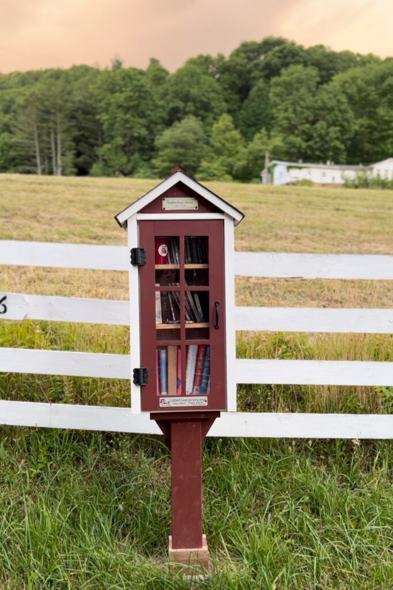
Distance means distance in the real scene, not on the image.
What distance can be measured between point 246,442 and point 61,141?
6682 centimetres

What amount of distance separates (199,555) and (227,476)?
23.6 inches

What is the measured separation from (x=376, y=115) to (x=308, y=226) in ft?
192

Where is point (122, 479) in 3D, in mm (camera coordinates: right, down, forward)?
(-424, 1057, 3336)

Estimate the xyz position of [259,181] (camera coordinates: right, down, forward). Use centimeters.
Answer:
(669, -1207, 6178)

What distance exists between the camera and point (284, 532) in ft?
9.97

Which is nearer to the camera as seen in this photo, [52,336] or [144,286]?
[144,286]

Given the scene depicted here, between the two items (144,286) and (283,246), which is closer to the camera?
(144,286)

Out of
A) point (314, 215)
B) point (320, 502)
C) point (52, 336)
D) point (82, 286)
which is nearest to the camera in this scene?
point (320, 502)

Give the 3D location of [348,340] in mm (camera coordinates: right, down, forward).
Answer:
(1041, 313, 3979)

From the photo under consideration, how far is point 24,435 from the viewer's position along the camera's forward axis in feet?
11.9

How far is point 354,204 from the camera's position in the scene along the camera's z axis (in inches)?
957

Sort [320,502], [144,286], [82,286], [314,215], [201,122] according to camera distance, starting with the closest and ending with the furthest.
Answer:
[144,286] < [320,502] < [82,286] < [314,215] < [201,122]

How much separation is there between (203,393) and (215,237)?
0.71m

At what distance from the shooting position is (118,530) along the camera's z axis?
9.84ft

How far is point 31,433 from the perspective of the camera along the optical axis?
11.9 ft

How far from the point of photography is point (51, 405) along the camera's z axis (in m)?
3.54

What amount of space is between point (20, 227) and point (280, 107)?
61902 millimetres

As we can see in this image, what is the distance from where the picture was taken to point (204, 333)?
270 cm

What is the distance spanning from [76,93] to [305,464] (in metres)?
75.6

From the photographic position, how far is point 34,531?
2.85 meters

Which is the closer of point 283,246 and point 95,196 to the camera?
point 283,246

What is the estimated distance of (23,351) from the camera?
141 inches
